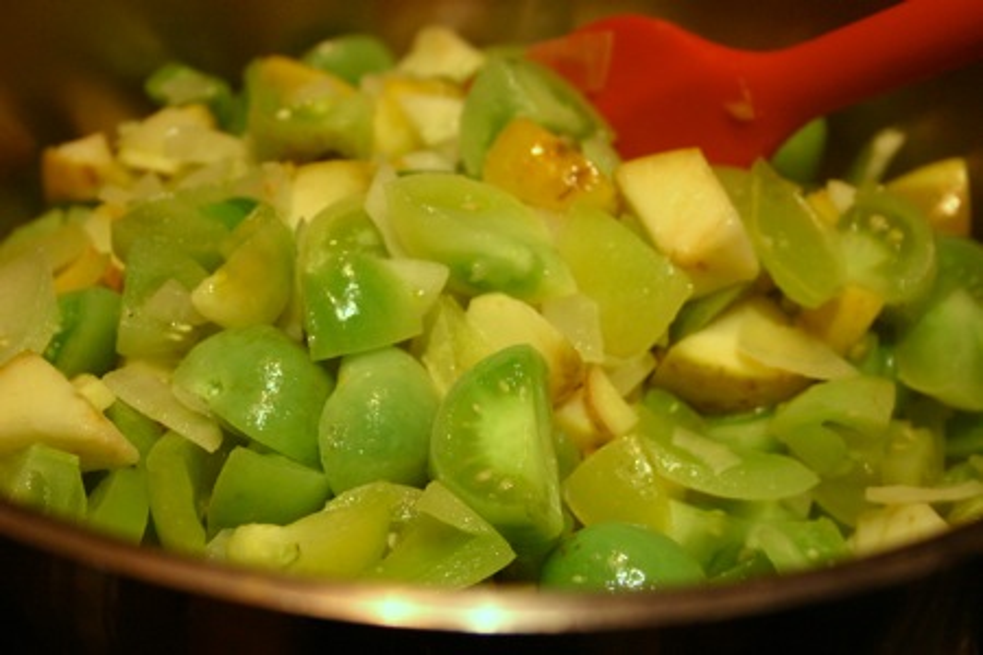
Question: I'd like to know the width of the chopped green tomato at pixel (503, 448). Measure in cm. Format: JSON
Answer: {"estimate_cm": 2.4}

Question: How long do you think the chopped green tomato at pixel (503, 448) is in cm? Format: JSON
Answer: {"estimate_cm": 4.0}

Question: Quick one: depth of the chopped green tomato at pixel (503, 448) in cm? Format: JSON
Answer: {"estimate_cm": 38.3}

